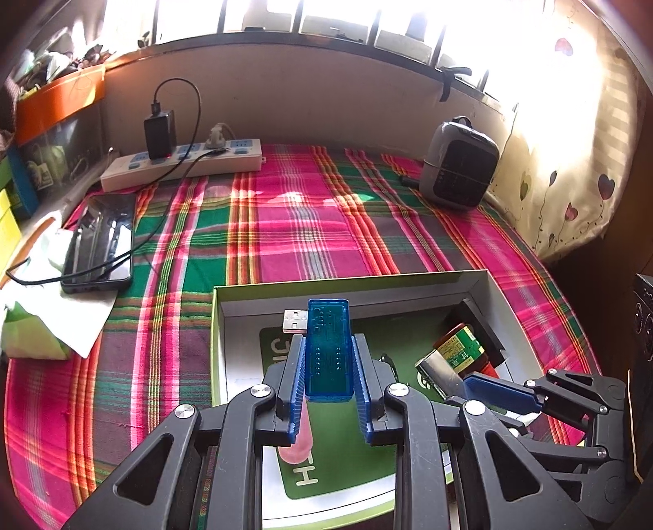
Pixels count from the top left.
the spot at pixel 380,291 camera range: 189 mm
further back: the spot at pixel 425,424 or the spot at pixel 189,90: the spot at pixel 189,90
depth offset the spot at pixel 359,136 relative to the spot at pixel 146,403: 326 mm
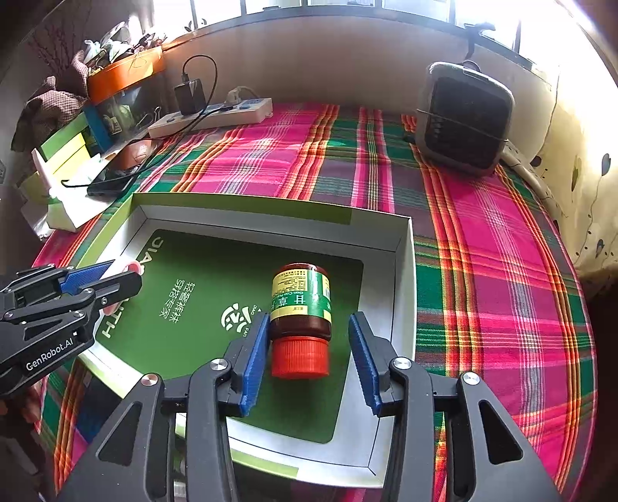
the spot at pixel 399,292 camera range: 134 mm
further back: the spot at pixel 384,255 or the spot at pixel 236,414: the spot at pixel 384,255
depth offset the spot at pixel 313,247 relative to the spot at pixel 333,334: 36 mm
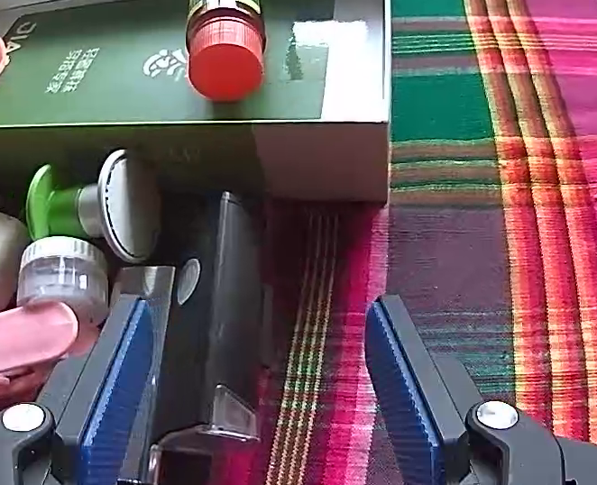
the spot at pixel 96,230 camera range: 154 mm
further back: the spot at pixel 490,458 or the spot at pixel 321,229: the spot at pixel 321,229
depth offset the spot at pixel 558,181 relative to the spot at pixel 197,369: 45 mm
